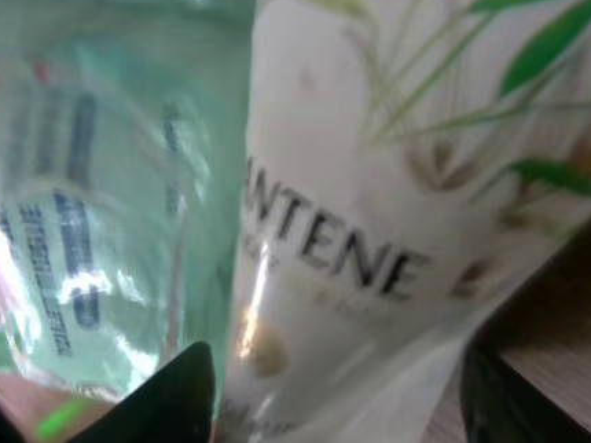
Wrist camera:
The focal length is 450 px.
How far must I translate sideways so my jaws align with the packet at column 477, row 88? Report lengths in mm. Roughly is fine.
right 21 mm

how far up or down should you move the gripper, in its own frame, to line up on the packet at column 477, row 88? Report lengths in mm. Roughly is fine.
up 60 mm

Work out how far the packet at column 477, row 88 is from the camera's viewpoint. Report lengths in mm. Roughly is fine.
~62 mm

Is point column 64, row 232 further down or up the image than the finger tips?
up

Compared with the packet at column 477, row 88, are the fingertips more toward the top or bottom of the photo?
bottom

